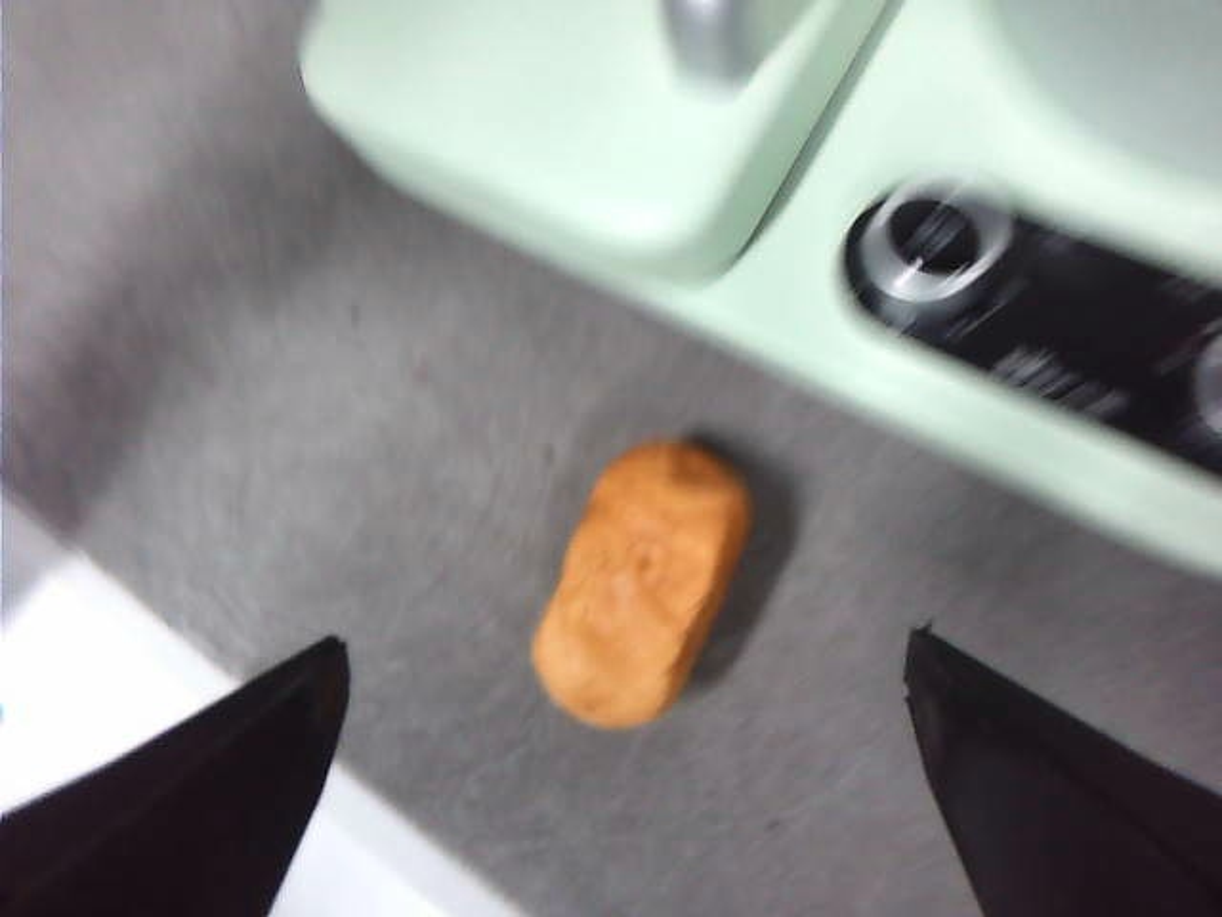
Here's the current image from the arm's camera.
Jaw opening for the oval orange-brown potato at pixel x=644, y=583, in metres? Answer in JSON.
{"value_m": 0.050}
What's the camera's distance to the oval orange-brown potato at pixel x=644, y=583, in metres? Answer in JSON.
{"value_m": 0.256}
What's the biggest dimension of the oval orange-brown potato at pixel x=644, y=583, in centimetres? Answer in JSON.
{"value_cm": 9.4}
